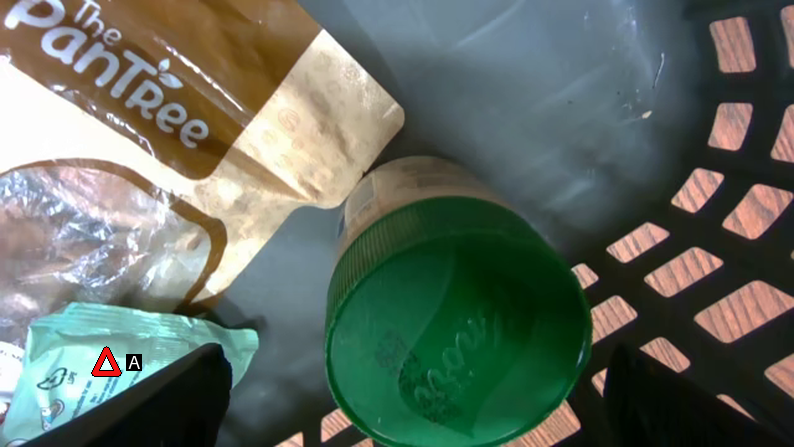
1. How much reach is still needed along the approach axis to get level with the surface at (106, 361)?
1.6 inches
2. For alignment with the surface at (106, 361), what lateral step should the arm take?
left 4.3 inches
